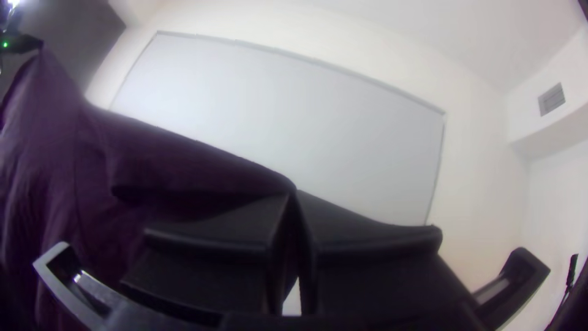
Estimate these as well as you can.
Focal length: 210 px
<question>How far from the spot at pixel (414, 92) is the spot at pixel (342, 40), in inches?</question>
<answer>The distance from the spot at pixel (342, 40) to the spot at pixel (414, 92) is 17.1 in.</answer>
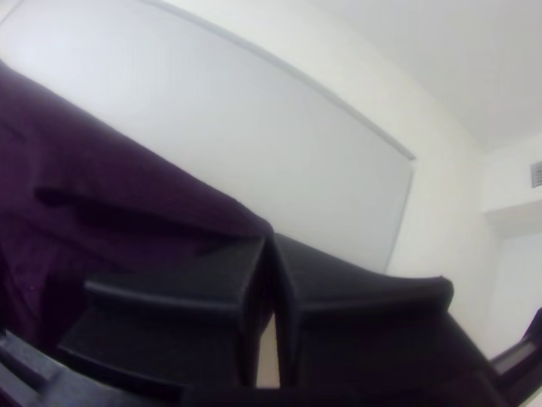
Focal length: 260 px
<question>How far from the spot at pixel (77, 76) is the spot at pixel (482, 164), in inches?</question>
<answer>The distance from the spot at pixel (482, 164) to the spot at pixel (77, 76) is 66.4 in.</answer>
